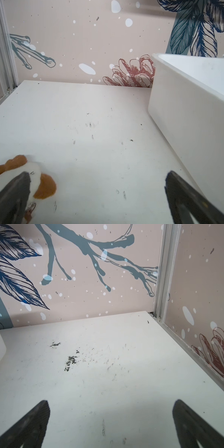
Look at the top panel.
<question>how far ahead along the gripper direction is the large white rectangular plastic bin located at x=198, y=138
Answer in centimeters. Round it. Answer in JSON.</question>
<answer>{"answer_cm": 9}</answer>
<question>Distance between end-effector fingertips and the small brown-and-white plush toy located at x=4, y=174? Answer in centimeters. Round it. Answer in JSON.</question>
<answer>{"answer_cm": 15}</answer>
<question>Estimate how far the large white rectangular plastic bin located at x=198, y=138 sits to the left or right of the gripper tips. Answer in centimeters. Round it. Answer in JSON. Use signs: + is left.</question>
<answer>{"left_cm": -15}</answer>
